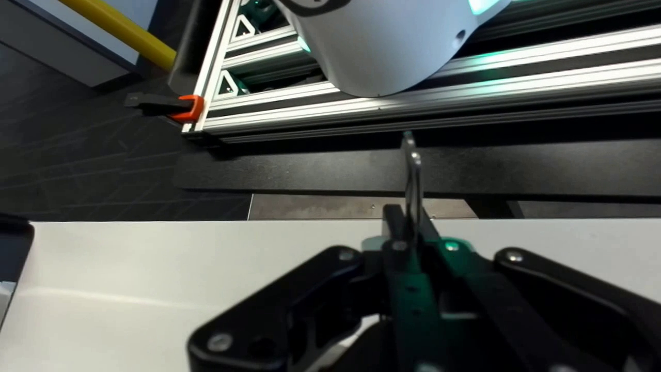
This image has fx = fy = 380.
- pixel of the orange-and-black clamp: column 192, row 109
